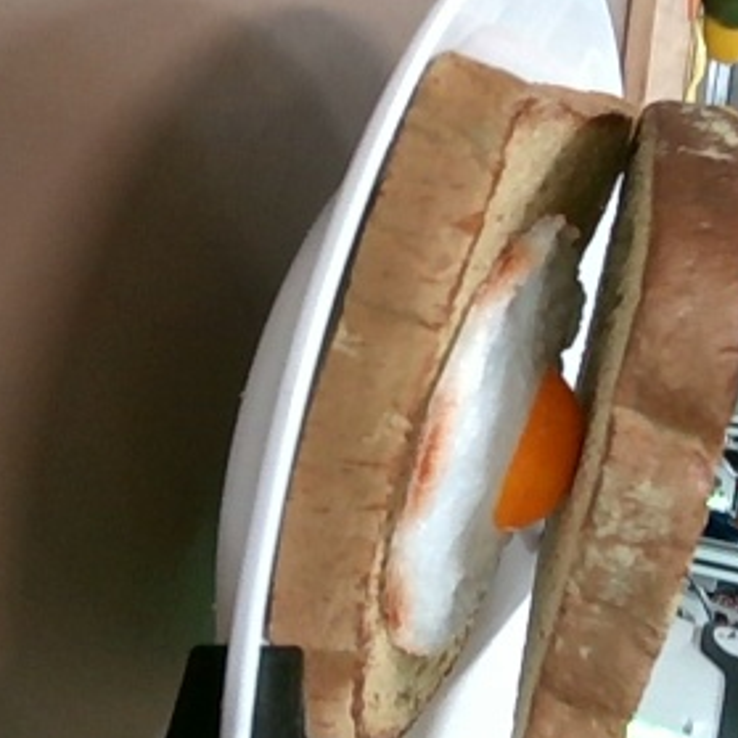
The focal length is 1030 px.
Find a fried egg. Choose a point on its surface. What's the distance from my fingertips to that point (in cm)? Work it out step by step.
Where the fingertips would meet: at (245, 705), depth ≈ 16.4 cm
Fried egg: at (501, 440), depth ≈ 19.0 cm
Ahead = object depth - fingertip depth = 19.0 - 16.4 = 2.6 cm
Right of the fingertips ≈ 4.6 cm
Down from the fingertips ≈ -4.0 cm
Straight-line distance = sqrt(ahead^2 + right^2 + down^2) = sqrt(2.6^2 + 4.6^2 + (-4.0)^2) = 6.6 cm
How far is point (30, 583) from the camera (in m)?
0.16
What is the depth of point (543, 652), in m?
0.18
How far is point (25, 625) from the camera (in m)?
0.16
